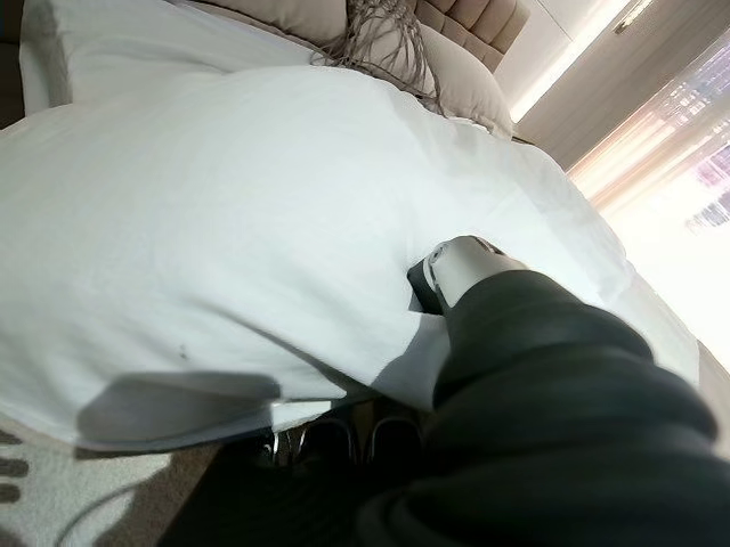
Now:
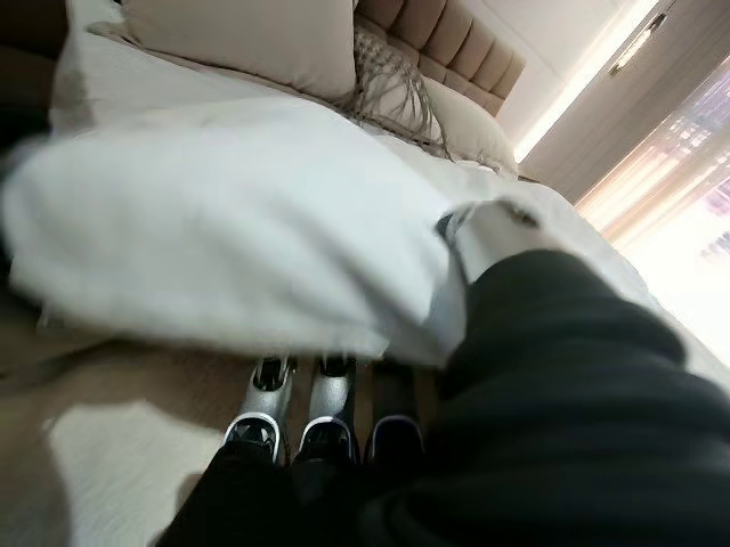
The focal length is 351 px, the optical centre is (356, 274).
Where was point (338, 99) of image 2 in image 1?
[327, 43]
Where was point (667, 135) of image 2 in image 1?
[667, 100]
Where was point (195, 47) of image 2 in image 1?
out of view
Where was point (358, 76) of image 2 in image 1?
[349, 19]
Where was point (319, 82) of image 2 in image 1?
[308, 23]
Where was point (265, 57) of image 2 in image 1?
out of view
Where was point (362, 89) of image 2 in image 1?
[353, 33]
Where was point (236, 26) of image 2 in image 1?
out of view
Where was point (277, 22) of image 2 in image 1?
out of view
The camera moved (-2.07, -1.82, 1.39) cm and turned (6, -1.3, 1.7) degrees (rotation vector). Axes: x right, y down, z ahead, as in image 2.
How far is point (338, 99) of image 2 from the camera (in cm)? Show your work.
Same point in image 1: (327, 43)
Lens distortion: small
Without the rotation = (327, 43) rotated by (-6, 1.3, -1.7) degrees = (331, 94)
Parallax in x = 331 - 338 = -7 px, too small to triangulate
Depth by eye ≈ 99.4 cm
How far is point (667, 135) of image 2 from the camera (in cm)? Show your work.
Same point in image 1: (667, 100)
Lens distortion: small
Without the rotation = (667, 100) rotated by (-6, 1.3, -1.7) degrees = (662, 132)
Parallax in x = 662 - 667 = -5 px, too small to triangulate
Depth by eye ≈ 214.9 cm
